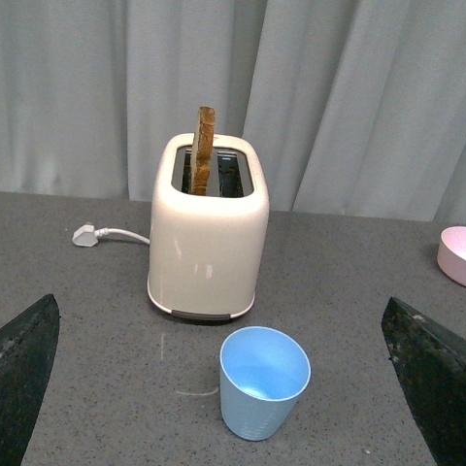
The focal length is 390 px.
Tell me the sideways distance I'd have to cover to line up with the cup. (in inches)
2.9 inches to the right to line up with the cup.
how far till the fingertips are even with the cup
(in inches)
Approximately 7.5 inches.
